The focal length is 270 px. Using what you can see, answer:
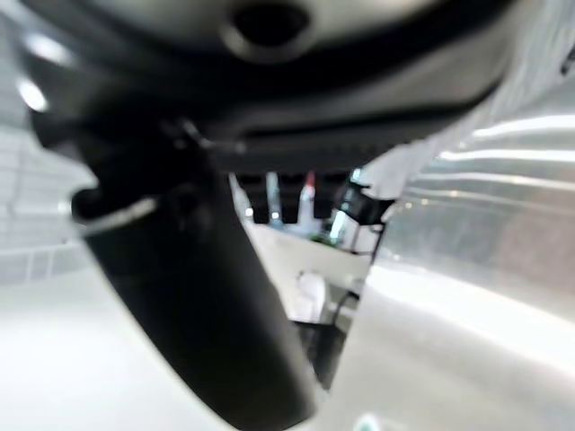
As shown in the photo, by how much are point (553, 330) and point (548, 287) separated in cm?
3.1

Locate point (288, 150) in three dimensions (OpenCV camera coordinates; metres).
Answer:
(0.001, -0.018, 0.064)

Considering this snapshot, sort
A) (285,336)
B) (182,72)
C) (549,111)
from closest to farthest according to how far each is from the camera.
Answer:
(182,72) → (285,336) → (549,111)

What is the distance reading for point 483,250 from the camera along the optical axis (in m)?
0.252

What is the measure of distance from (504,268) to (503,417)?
11.5 centimetres

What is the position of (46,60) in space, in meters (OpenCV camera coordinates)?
(-0.039, -0.027, 0.044)

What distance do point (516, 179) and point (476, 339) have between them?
0.488ft

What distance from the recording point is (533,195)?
224 mm

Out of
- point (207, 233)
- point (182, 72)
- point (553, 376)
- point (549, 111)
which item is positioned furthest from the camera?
point (549, 111)

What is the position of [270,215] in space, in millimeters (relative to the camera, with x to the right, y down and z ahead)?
(-9, -5, 172)

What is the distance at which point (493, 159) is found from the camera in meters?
0.271

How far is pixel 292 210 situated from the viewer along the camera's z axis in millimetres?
168

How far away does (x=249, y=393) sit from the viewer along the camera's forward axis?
0.086m

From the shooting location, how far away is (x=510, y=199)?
241 mm

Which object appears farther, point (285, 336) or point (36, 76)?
point (285, 336)

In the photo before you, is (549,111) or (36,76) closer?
(36,76)

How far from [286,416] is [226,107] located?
101 millimetres

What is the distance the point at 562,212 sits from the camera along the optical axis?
20.0 cm

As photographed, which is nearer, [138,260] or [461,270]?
[138,260]

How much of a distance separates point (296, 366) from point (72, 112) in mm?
91

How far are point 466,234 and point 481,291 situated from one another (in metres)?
0.058

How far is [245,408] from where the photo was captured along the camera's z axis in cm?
8.8

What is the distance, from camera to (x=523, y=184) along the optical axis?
0.234 meters
